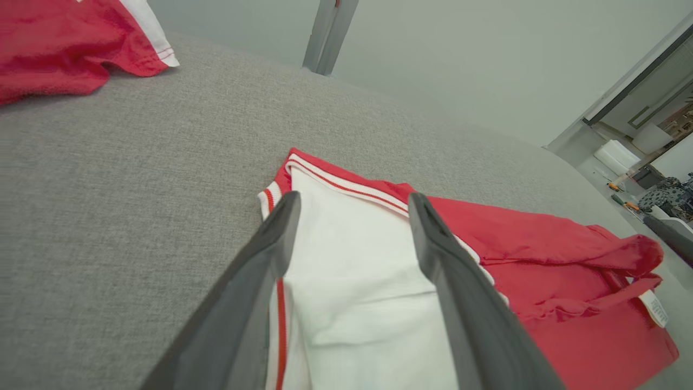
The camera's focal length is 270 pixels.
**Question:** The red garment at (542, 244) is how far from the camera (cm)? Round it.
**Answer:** about 25 cm

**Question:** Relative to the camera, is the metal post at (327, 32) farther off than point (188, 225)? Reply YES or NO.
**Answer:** YES

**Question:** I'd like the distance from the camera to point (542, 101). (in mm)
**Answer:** about 890 mm

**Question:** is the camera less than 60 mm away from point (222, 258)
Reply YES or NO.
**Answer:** NO

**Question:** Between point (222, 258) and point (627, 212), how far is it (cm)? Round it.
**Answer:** about 270 cm

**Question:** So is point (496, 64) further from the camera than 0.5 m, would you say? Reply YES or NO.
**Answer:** YES

